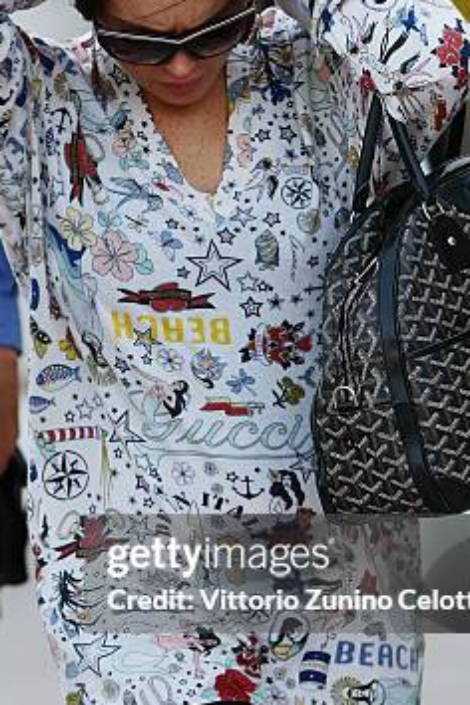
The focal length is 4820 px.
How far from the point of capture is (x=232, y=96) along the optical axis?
20.3 feet

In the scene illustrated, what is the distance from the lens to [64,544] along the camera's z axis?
6083mm

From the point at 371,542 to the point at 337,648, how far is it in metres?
0.16

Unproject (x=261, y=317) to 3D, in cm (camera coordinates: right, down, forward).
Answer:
(3, -4, 599)

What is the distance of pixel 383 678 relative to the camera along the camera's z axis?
6049 mm

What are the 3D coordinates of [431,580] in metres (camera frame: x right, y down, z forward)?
(0.26, 0.30, 6.29)

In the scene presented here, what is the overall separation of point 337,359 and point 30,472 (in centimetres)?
64

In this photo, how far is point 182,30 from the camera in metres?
5.85

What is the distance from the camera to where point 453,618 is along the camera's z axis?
6.36 m

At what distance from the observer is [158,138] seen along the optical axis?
6098 millimetres

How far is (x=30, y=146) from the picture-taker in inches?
240

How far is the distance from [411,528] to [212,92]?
617 mm

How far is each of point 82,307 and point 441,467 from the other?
2.20 ft

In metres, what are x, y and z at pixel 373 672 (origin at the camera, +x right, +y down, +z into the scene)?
(0.17, 0.40, 6.04)

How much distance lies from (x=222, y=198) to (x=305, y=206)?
0.38 feet

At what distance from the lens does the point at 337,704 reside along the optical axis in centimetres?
598

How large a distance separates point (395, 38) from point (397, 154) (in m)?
0.22

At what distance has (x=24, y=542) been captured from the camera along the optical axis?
784 centimetres
